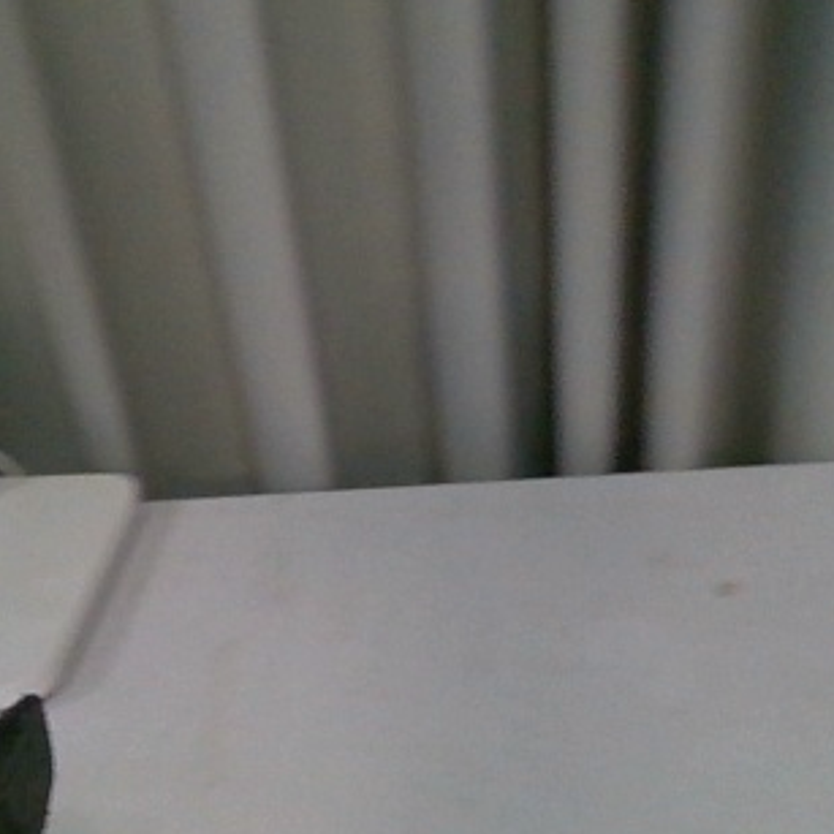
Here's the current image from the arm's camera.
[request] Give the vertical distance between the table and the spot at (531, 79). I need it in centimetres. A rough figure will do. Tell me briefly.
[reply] It's 19 cm up.
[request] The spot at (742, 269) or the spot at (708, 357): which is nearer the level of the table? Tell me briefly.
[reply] The spot at (708, 357) is lower.
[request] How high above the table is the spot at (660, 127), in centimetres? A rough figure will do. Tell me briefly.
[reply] It's 17 cm up.
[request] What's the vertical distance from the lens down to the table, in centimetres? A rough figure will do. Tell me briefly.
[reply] It's 32 cm up.
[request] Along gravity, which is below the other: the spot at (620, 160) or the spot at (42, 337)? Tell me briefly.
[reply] It's the spot at (42, 337).
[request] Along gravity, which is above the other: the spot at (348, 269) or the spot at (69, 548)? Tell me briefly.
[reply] The spot at (348, 269) is higher.
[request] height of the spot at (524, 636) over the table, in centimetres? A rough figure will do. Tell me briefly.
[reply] Its height is 0 cm.
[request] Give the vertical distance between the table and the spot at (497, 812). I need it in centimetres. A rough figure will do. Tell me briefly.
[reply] It's 0 cm up.
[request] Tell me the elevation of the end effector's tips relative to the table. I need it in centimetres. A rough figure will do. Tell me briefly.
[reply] The tips are 24 cm up.
